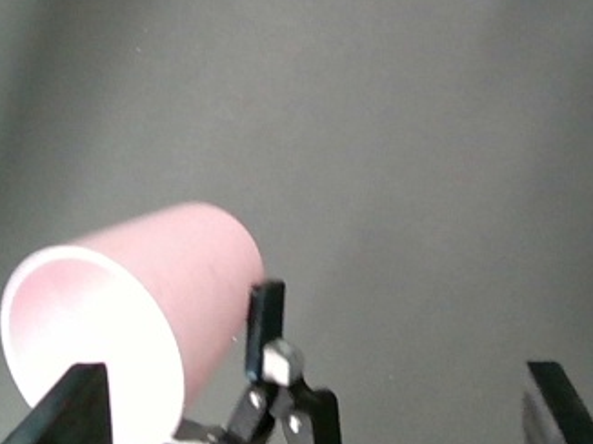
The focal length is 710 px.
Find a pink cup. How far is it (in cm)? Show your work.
Position in the image: (146, 299)
Opposite edges: (40, 251), (215, 366)
Span in the image = √((215 - 40)² + (366 - 251)²) = 209 px
Real span ≈ 7.3 cm
Distance from the camera = focal length × real span / span in the image = 710 × 7.3 / 209 = 24.8 cm
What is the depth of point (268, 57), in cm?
65.0
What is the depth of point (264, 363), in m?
0.286
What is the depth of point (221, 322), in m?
0.256
